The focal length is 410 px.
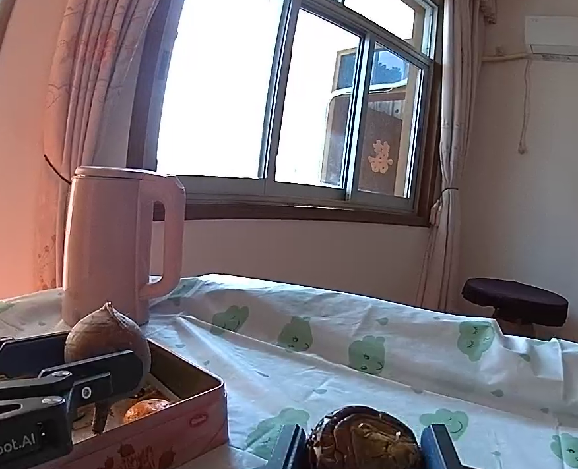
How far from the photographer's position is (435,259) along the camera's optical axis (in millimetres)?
2328

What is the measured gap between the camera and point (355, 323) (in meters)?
0.460

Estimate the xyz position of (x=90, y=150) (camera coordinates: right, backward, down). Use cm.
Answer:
(-55.5, -102.8, -26.0)

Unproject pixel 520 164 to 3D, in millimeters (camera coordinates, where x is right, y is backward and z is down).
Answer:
(1416, -2250, -516)

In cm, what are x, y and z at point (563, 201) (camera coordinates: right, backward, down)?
(161.2, -203.7, -28.9)

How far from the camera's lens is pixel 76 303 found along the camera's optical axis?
0.497 metres

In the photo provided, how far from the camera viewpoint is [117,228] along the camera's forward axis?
0.503 metres

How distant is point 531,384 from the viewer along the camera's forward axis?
33.3 centimetres

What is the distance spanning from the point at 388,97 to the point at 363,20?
0.511 meters

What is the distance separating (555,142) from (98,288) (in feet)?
8.304

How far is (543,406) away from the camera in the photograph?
317mm

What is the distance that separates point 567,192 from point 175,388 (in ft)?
8.088

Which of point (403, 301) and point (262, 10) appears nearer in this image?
point (262, 10)

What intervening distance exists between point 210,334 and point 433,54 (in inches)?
96.13

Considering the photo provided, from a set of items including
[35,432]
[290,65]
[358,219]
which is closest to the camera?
[35,432]

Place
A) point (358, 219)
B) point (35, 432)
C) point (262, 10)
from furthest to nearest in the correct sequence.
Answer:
1. point (358, 219)
2. point (262, 10)
3. point (35, 432)

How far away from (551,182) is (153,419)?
2546 millimetres

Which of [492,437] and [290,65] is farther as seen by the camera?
[290,65]

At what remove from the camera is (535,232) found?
85.13 inches

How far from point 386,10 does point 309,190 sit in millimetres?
1316

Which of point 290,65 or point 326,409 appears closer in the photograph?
point 326,409

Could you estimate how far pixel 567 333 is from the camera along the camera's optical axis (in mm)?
1959

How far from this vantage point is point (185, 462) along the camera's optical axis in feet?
0.811
